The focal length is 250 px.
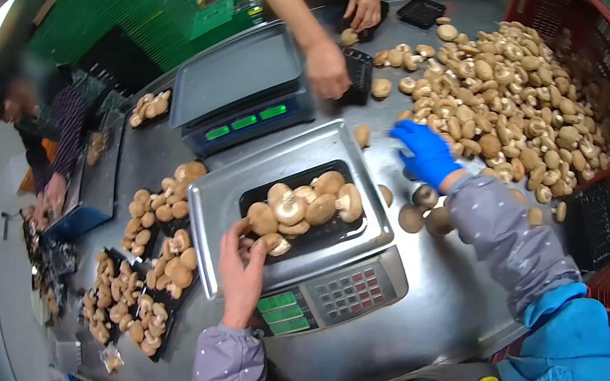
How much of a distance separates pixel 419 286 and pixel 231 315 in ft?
1.140

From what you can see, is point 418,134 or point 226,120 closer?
point 418,134

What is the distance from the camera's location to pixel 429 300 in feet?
1.340

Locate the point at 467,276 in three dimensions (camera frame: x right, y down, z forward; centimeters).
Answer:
(32.0, 17.0, 39.7)

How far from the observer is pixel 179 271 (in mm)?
485

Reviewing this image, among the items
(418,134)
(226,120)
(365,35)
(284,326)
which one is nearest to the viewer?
(418,134)

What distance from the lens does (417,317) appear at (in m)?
0.406

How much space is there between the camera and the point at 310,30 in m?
0.425

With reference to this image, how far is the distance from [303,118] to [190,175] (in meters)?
0.304

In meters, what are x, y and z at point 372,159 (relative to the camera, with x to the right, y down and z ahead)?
(0.145, -0.066, 0.520)

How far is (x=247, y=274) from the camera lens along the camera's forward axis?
1.017 ft

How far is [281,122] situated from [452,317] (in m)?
0.575

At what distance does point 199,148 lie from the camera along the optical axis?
0.598 m

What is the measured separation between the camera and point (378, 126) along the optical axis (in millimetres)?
541

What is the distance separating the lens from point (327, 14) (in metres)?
0.674

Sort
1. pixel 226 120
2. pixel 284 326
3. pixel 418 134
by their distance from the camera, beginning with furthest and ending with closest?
pixel 226 120 → pixel 284 326 → pixel 418 134

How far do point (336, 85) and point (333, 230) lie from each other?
291 millimetres

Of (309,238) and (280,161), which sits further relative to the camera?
(280,161)

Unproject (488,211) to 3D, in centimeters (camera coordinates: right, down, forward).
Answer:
(22.4, 2.5, 24.6)

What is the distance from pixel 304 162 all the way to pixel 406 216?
0.717 feet

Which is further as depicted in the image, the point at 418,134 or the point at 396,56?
the point at 396,56

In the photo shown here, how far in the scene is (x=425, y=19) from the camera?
2.028 ft

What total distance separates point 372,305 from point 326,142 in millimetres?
304
